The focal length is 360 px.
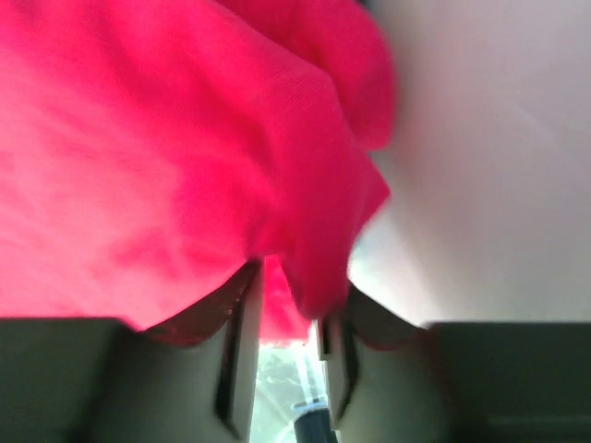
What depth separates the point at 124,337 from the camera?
0.036 m

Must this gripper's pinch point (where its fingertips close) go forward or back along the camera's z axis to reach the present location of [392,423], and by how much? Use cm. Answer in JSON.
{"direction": "back", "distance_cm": 10.2}

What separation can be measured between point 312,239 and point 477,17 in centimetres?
8.1

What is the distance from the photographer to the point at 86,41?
13.8 cm

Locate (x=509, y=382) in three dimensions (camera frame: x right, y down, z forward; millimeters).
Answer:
(18, 14, 31)

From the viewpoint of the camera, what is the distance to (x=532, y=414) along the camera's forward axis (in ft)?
0.096

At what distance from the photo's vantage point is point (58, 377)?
31mm

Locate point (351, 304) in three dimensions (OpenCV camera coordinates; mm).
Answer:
(14, 22, 94)

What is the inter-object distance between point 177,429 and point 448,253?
0.118m

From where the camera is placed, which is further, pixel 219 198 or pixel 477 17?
pixel 219 198

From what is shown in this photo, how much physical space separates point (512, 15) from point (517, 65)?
0.042 ft

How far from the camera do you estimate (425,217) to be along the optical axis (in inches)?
5.74

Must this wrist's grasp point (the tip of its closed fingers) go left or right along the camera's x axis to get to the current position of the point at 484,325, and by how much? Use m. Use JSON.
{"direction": "right", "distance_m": 0.021}

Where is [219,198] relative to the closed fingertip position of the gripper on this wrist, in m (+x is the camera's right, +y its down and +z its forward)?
(-0.029, -0.027, 0.000)

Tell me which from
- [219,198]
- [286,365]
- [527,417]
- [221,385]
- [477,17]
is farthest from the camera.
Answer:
[286,365]

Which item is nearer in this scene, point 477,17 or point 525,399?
point 525,399

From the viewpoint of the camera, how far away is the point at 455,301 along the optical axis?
0.469ft

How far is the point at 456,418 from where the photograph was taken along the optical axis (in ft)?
0.097

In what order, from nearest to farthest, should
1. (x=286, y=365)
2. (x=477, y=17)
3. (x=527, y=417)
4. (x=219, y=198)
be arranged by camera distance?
1. (x=527, y=417)
2. (x=477, y=17)
3. (x=219, y=198)
4. (x=286, y=365)

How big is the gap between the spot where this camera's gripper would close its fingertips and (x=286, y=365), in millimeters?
345

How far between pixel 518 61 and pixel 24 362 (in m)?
0.120

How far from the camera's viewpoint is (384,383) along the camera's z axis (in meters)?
0.050

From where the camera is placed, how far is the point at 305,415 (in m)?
0.493

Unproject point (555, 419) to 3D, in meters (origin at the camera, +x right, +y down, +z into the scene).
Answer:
(0.021, 0.016, 0.029)

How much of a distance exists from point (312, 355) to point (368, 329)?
40.0 centimetres

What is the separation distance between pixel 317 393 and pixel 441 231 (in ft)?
1.470
